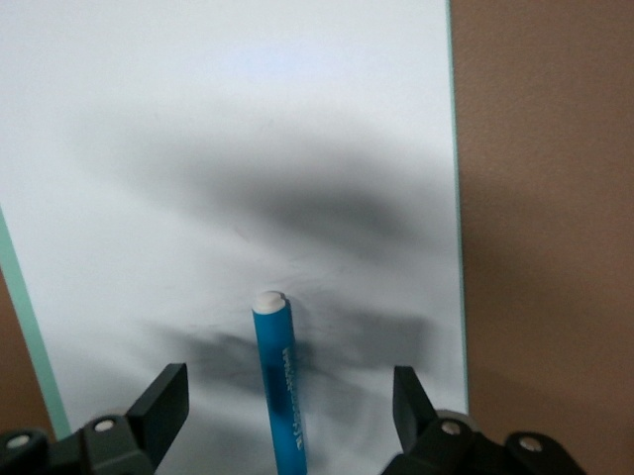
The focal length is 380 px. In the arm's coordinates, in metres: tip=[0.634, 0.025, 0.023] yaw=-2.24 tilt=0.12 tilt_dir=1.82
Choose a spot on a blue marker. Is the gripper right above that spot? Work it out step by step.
Blue marker: pixel (271, 309)
Going straight down, the gripper lands at: (299, 354)
Gap right in the image: about -0.012 m
Gap up in the image: about 0.026 m
Image right, in the arm's axes = (cos(yaw), sin(yaw)) = (cos(-2.24), sin(-2.24)) = (-0.620, -0.784)
Image up, in the arm's axes = (-sin(yaw), cos(yaw)) = (0.784, -0.620)
Move = gap right * image right + gap up * image up = -0.012 * (-0.620, -0.784) + 0.026 * (0.784, -0.620) = (0.028, -0.007) m
Goal = tip + move = (0.634, 0.025) + (0.028, -0.007) = (0.662, 0.018) m
Distance to move = sqrt(0.028^2 + (-0.007)^2) = 0.029 m
Lined up (within 0.02 m)? 0.029 >= 0.02, so no
